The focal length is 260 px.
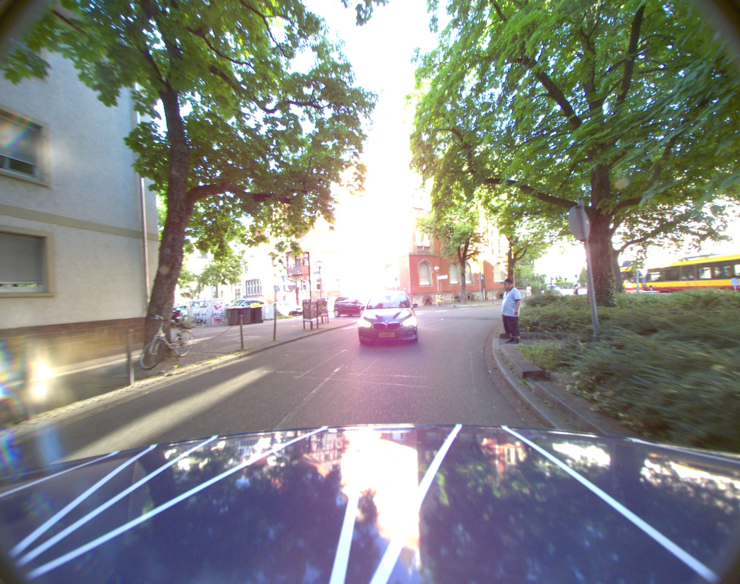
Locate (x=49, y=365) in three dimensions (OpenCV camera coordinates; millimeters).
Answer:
(-8563, 1891, 6916)

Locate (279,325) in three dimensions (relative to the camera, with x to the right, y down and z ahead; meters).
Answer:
(-5.40, 1.78, 15.26)

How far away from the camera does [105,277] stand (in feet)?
27.3

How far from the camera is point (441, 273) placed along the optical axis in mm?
28297

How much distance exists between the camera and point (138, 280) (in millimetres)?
9176

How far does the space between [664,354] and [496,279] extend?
1215 inches

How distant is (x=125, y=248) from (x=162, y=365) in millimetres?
5350

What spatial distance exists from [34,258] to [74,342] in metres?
2.47

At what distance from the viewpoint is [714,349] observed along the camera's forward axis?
273 cm

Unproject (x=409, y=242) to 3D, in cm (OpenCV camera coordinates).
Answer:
(378, -517, 2566)

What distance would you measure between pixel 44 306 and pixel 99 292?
3.96ft

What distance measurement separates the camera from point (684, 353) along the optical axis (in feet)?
9.39

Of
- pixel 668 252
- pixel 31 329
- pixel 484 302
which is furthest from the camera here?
pixel 484 302

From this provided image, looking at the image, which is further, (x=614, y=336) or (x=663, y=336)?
(x=614, y=336)

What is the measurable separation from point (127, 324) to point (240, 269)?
20553mm

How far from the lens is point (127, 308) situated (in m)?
8.82

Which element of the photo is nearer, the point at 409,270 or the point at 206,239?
the point at 206,239

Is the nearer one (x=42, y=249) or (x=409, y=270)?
(x=42, y=249)

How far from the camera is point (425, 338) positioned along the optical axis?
9177 mm

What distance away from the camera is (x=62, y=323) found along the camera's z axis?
24.1 feet

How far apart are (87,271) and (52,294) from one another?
40.5 inches

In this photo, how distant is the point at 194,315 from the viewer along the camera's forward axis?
49.1 feet

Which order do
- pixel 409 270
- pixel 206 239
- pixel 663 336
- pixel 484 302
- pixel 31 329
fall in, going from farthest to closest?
pixel 484 302 > pixel 409 270 > pixel 206 239 > pixel 31 329 > pixel 663 336
